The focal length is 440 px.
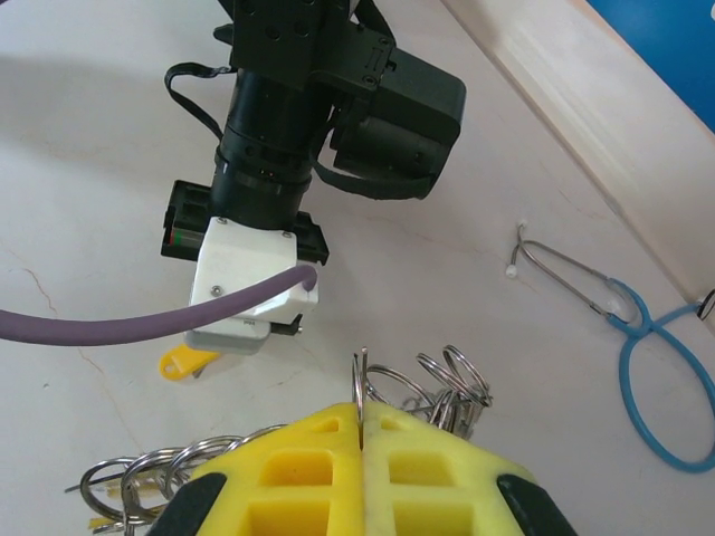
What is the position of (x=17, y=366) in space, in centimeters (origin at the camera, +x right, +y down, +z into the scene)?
(-22.0, 6.4, 28.3)

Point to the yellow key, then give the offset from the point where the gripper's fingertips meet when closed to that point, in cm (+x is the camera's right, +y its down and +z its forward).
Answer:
[183,360], offset (-12.4, 3.2, 21.9)

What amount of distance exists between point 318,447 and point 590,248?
553 millimetres

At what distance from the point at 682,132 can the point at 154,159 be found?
1.982ft

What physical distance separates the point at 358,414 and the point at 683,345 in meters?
0.562

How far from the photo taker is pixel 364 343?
0.375 metres

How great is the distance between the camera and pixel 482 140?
0.568 m

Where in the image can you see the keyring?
(447, 385)

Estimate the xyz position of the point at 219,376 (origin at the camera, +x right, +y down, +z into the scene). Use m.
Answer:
(-0.100, 0.080, 0.322)

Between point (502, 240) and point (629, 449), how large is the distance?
0.238m

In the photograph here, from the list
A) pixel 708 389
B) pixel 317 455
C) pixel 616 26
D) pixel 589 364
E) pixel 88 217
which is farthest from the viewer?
pixel 616 26

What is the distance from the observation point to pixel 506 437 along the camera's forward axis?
0.377 m

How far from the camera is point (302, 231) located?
300 millimetres

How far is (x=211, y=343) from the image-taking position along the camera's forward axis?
224 millimetres

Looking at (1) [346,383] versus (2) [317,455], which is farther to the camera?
(1) [346,383]

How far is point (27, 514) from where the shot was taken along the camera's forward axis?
0.825 ft

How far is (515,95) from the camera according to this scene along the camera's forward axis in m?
0.649

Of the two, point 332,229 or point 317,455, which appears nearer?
point 317,455

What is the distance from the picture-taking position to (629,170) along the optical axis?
597mm
